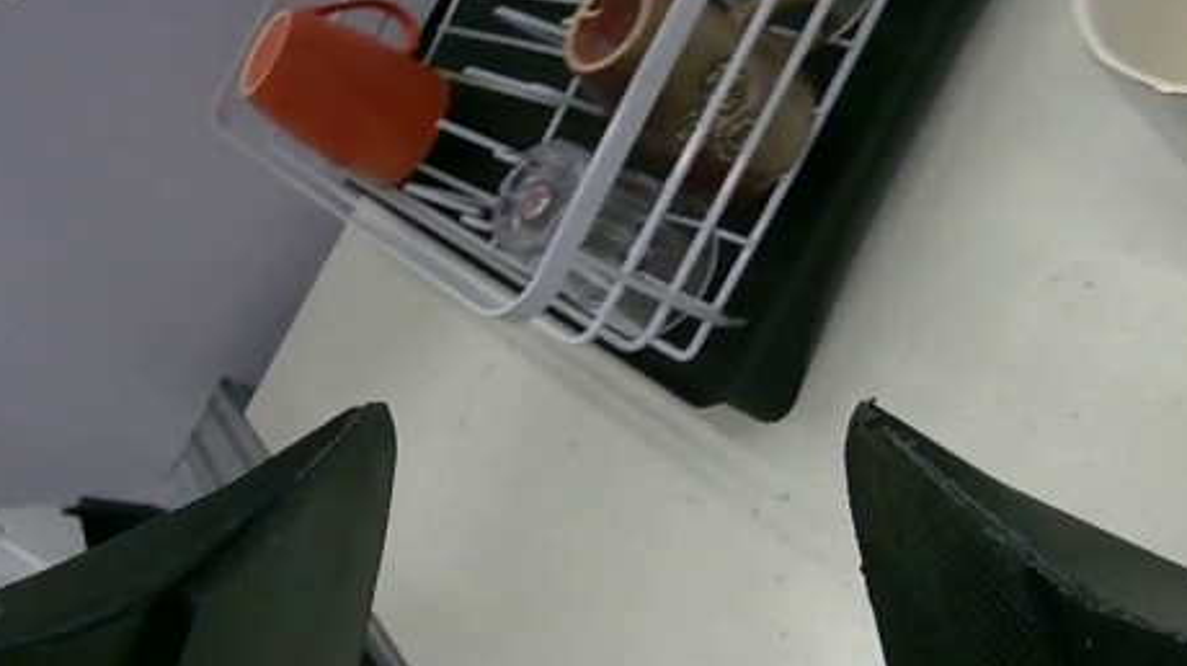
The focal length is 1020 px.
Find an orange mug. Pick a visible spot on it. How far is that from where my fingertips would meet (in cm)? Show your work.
Where the fingertips would meet: at (614, 399), depth ≈ 14.9 cm
Orange mug: at (336, 89), depth ≈ 57.8 cm
Ahead = object depth - fingertip depth = 57.8 - 14.9 = 42.9 cm
Right of the fingertips ≈ -16.3 cm
Down from the fingertips ≈ -12.5 cm
Straight-line distance = √(ahead² + right² + down²) = √(42.9² + (-16.3)² + (-12.5)²) = 47.6 cm
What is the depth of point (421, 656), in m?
0.523
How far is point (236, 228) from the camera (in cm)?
77.3
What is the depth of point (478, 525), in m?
0.529
